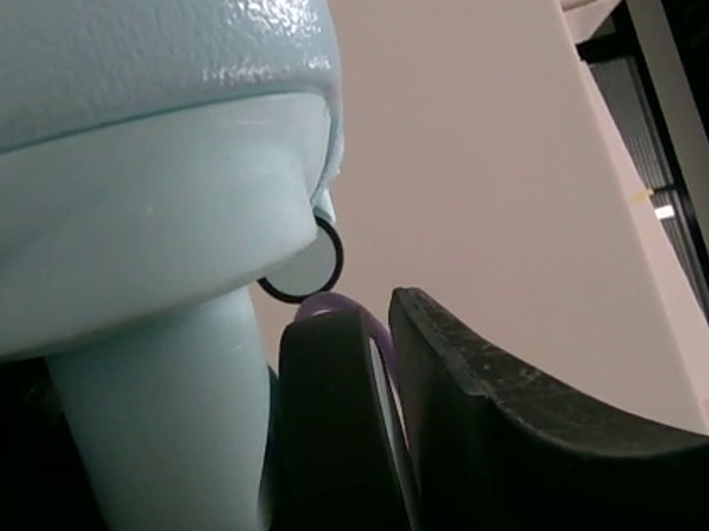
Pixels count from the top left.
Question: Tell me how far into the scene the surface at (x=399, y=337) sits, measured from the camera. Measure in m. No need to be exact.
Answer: 0.14 metres

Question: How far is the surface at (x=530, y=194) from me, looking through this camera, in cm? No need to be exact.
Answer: 75 centimetres

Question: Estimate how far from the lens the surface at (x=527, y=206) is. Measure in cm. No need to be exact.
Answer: 75 centimetres

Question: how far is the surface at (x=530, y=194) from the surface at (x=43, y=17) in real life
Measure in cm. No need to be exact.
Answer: 72 centimetres

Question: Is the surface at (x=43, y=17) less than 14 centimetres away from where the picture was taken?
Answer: yes

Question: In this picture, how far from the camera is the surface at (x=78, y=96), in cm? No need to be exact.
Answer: 7 centimetres

